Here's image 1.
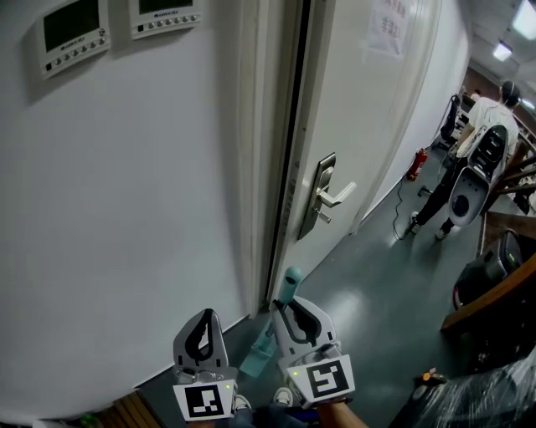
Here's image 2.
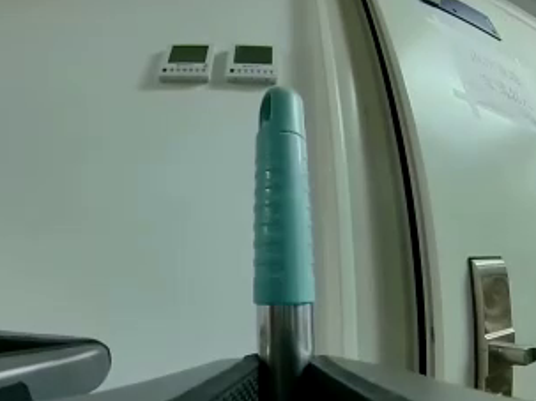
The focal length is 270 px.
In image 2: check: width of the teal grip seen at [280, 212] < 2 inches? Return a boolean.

true

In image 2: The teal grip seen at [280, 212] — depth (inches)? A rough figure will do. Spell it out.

four inches

